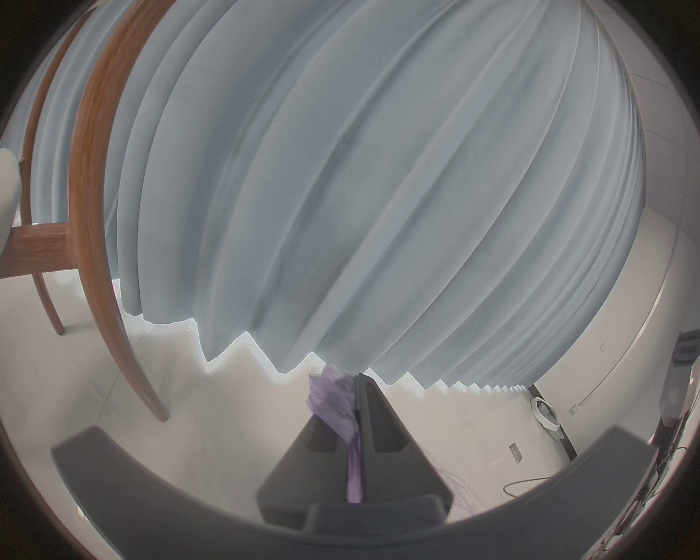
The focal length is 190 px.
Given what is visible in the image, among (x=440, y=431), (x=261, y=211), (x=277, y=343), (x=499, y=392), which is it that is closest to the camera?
(x=261, y=211)

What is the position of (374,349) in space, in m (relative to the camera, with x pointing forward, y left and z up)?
(0.458, -0.060, -0.174)

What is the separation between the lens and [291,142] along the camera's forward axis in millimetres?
209

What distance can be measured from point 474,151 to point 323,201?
0.33 m

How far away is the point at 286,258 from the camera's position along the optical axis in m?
0.38

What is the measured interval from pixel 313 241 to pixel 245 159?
0.626 ft

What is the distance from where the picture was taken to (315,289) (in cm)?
36.0

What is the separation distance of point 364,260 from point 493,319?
0.53 meters

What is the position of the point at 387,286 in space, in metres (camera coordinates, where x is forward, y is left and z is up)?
(0.426, -0.083, -0.014)

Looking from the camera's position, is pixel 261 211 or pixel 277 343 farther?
pixel 277 343

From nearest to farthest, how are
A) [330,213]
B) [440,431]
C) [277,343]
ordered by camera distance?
[330,213], [277,343], [440,431]

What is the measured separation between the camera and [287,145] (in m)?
0.21

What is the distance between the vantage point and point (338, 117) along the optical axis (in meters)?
0.24

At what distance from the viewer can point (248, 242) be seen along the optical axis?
0.27 metres

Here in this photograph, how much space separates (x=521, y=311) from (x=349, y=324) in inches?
27.53

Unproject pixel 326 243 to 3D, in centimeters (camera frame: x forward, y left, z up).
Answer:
(33.8, 4.4, 6.7)

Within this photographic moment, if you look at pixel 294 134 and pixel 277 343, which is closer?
pixel 294 134

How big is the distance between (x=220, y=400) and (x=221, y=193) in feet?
1.40

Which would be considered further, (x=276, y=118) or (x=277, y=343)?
(x=277, y=343)

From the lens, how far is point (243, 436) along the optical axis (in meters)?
0.29

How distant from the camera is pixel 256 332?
449mm

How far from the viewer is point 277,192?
10.09 inches

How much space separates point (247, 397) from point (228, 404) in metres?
0.05
